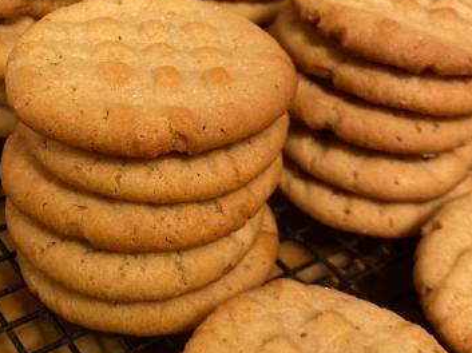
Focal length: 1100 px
[request] Let me know the depth of the stack of cookies at (143, 159).
(A) 0.490 metres
(B) 0.918 metres
(C) 0.262 metres
[reply] (C) 0.262 metres
[request] Camera distance of point (206, 231)?
(A) 0.565 metres
(B) 0.268 metres
[reply] (B) 0.268 metres
[request] Could you estimate how far the cookie with crosshatch pattern at (147, 76) is from the camera?
(A) 0.270 metres
(B) 0.178 metres
[reply] (A) 0.270 metres
[request] what is distance of point (320, 352) to the camera
(A) 0.259 metres
(B) 0.468 metres
[reply] (A) 0.259 metres
[request] Estimate, in the real 3D scene, the distance from the cookie with crosshatch pattern at (147, 76) to the stack of cookies at (143, 159).
(A) 0.010 metres
(B) 0.047 metres
(C) 0.005 metres
(D) 0.022 metres
[reply] (D) 0.022 metres
[request] Could you estimate how far point (411, 90) is from the camera?
(A) 0.297 metres
(B) 0.429 metres
[reply] (A) 0.297 metres
[request] For this image, determine the depth of point (36, 197).
(A) 0.143 metres
(B) 0.272 metres
(C) 0.075 metres
[reply] (B) 0.272 metres
